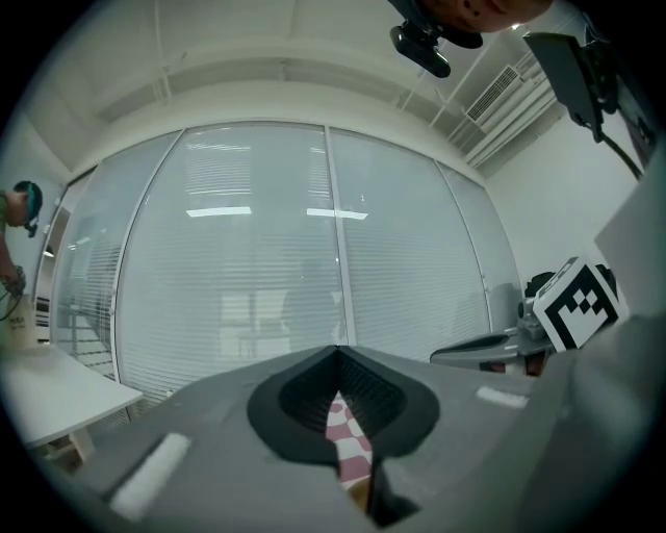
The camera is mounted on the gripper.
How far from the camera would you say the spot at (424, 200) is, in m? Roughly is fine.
Roughly 0.92 metres.
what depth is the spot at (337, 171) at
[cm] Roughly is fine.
Roughly 80 centimetres.
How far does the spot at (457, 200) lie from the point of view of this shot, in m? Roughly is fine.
Roughly 1.06 metres.
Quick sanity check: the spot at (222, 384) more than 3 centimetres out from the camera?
Yes.
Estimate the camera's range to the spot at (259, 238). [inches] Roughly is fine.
Roughly 23 inches.
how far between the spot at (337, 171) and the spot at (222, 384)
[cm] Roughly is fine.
Roughly 95 centimetres.
